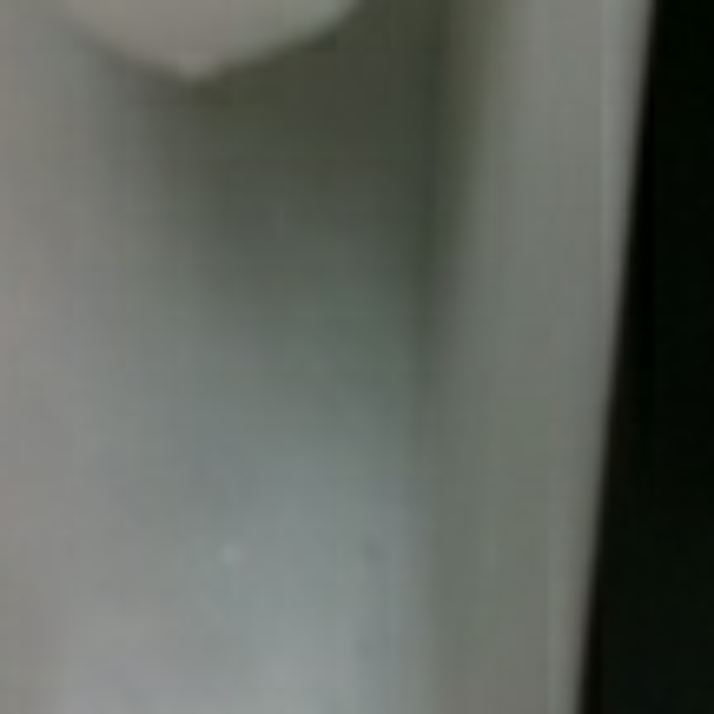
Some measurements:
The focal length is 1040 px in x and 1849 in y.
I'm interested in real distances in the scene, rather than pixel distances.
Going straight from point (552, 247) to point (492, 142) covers 8 millimetres.
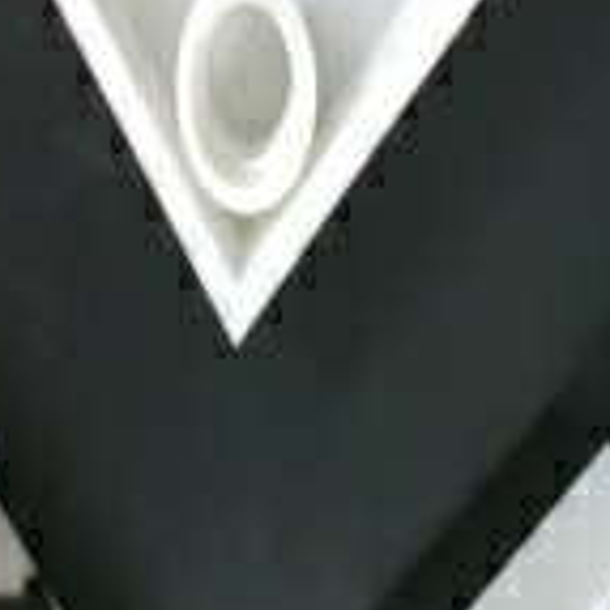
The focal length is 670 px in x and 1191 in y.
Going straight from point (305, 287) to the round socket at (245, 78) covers 37 millimetres.
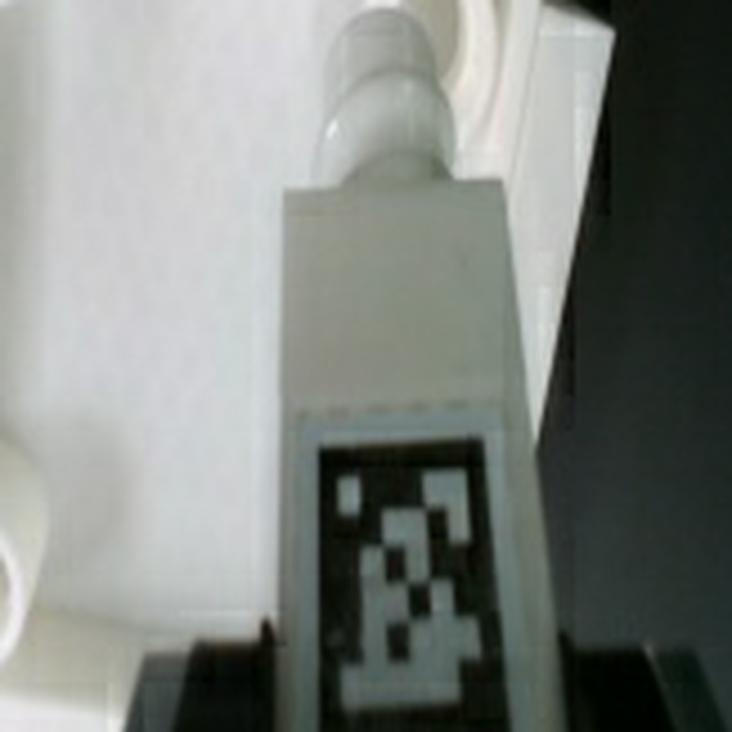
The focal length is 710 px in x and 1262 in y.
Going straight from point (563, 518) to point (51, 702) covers 174 millimetres.
